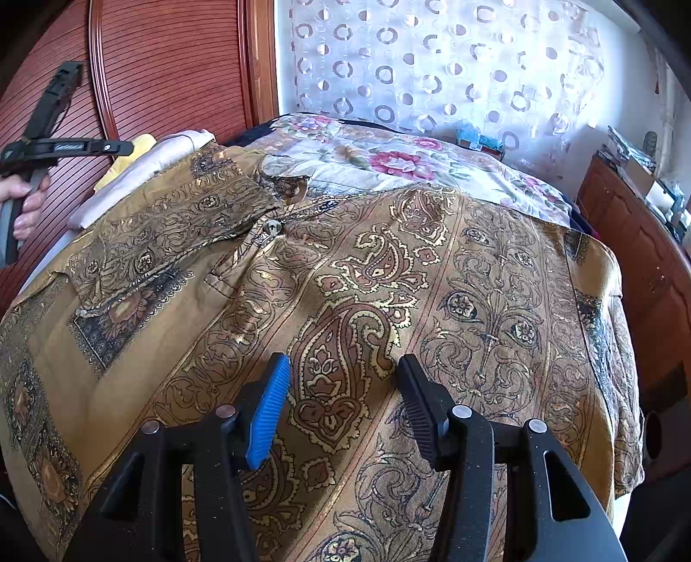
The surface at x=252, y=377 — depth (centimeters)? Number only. 12.6
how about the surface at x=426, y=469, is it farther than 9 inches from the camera no
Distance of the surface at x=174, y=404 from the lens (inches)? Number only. 4.5
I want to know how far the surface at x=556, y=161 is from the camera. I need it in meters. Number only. 1.292
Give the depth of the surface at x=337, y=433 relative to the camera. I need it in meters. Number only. 0.109
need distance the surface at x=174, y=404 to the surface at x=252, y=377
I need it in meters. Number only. 0.049
